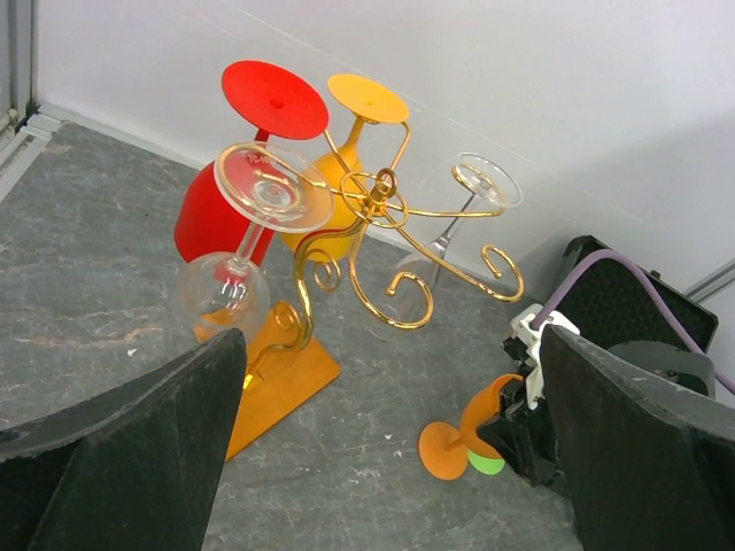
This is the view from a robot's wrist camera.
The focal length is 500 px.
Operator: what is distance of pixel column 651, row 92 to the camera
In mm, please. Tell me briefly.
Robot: Roughly 675 mm from the viewpoint.
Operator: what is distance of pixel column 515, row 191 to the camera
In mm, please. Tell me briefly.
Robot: Roughly 434 mm from the viewpoint.
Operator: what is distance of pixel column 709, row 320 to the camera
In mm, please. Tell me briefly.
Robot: Roughly 866 mm from the viewpoint.
